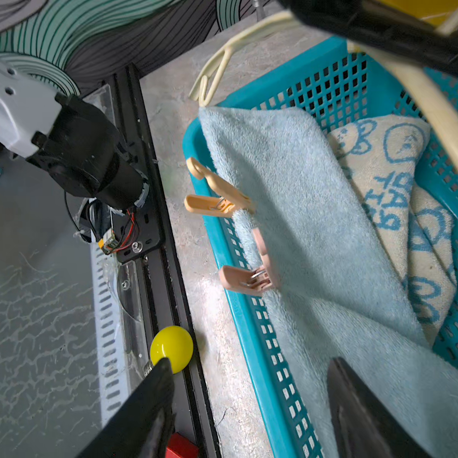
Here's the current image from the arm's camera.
The vertical component of the orange clothespin near (227, 191)'s offset from the gripper axis, in the wrist image, is 2.9 cm up.
Distance from the claw tips to the light-blue towel near (307, 237) is estimated at 15.5 cm.
For the fingertips to be even with the orange clothespin near (227, 191), the arm must advance 10.5 cm.
Relative to the gripper, the orange clothespin near (227, 191) is on the left.
The distance from the fingertips to the pink clothespin near (240, 280) is 6.8 cm.
